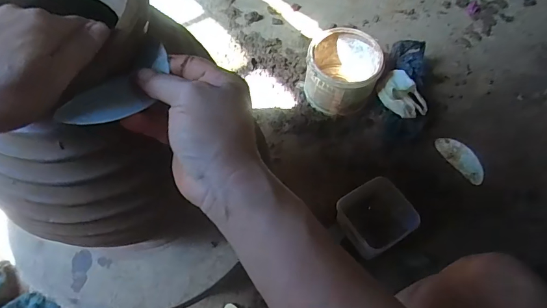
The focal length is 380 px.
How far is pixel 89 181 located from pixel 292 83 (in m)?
0.729

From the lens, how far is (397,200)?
78.4cm

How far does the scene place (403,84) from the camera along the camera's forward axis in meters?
0.875

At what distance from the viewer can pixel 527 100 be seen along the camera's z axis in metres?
1.003

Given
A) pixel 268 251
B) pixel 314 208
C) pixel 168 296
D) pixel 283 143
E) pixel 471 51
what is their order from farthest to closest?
pixel 471 51, pixel 283 143, pixel 314 208, pixel 168 296, pixel 268 251

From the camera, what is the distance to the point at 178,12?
1.126 meters

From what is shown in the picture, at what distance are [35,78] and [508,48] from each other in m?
1.193

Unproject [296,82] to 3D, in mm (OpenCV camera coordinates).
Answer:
(61, -188, 1008)

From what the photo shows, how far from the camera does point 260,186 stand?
0.891 feet

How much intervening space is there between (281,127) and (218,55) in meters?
0.289

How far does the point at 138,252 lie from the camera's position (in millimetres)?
541

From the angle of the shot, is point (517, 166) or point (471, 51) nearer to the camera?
point (517, 166)

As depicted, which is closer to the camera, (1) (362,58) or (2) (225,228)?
(2) (225,228)

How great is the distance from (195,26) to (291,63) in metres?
0.309

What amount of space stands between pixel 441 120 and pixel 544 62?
0.346 m

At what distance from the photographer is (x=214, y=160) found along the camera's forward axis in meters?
0.266

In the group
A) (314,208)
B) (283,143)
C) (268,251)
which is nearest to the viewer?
(268,251)

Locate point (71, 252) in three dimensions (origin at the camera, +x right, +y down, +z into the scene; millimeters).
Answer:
(-286, 139, 538)

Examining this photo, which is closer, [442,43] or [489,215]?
[489,215]

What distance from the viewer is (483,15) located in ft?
3.730

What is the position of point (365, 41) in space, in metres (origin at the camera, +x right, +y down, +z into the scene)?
(0.226, -0.276, 0.937)

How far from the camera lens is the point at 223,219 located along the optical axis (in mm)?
282

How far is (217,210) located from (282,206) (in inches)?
1.92
